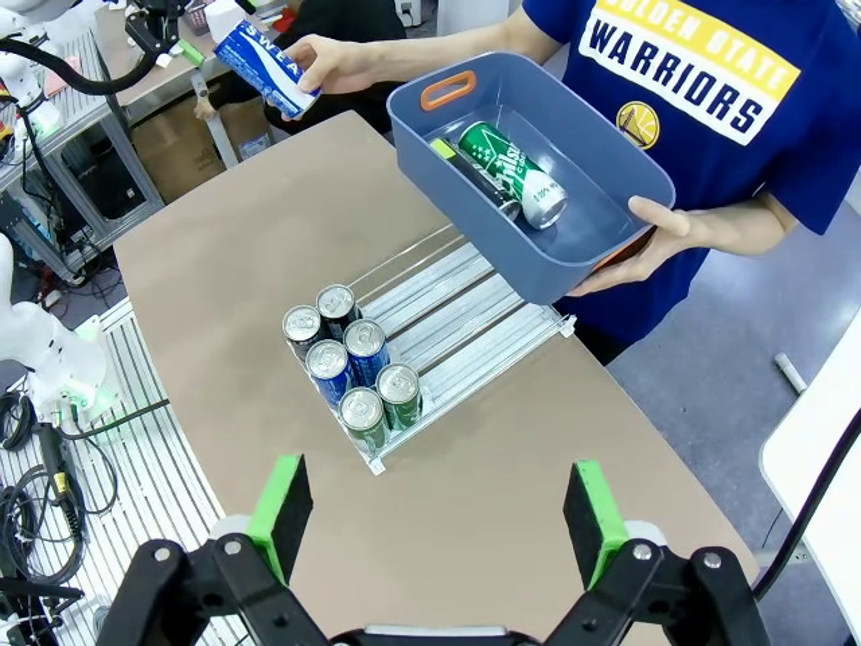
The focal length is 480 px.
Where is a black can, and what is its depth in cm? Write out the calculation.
Location: (337, 302)
Edges: (323, 319), (355, 305)
Span in pixels = sqrt((355 - 323)^2 + (319 - 305)^2) = 35 px
True span ≈ 4.6 cm
Distance from the camera = focal length * true span / span in pixels = 480 * 4.6 / 35 = 63.1 cm
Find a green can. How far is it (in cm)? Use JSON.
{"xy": [542, 198], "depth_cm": 46.0}
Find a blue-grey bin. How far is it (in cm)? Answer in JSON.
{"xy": [501, 88], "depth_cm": 55.2}
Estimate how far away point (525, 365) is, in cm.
72.7
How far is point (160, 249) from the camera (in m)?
0.827
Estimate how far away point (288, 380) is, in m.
0.718
